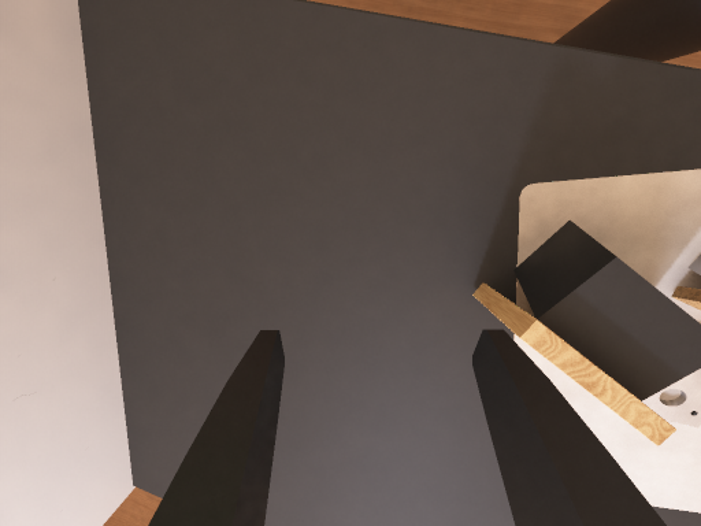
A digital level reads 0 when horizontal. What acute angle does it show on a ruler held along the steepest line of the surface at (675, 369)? 0 deg.
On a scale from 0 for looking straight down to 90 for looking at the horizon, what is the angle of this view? 26 deg.
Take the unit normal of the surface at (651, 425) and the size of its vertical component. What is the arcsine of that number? 74 deg.
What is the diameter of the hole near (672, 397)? 0.021 meters.
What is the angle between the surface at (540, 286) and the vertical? 0 deg.
